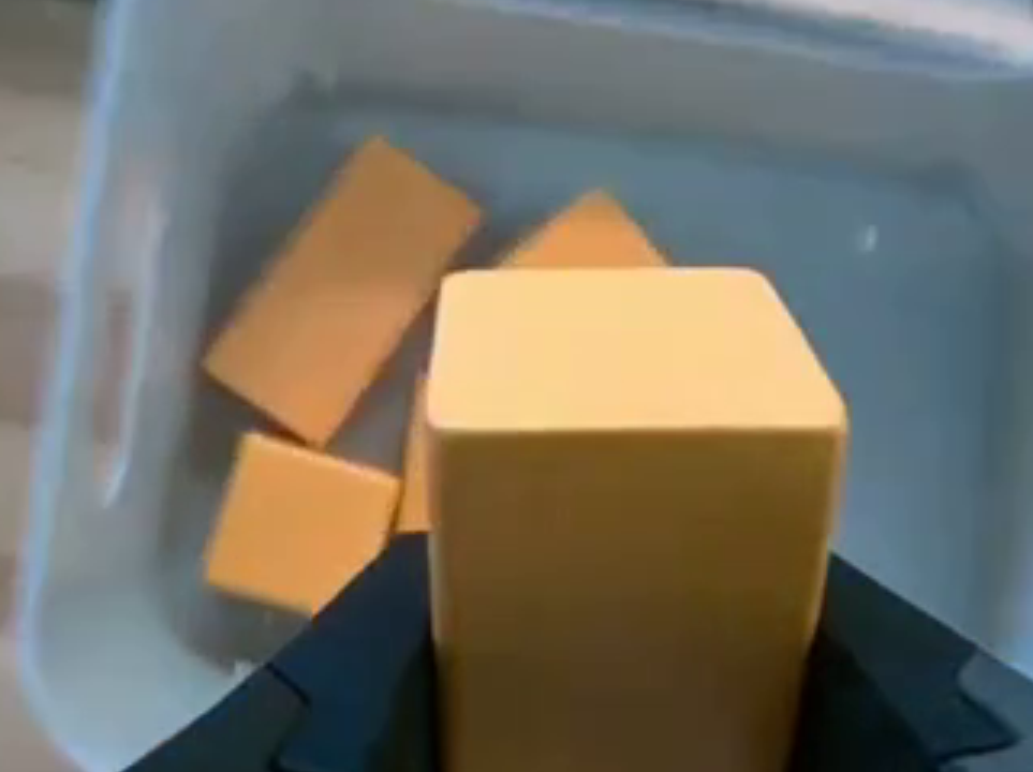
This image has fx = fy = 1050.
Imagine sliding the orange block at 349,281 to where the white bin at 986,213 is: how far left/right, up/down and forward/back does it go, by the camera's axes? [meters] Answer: 0.147 metres right, 0.019 metres up and 0.025 metres forward
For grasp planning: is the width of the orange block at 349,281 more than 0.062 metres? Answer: no
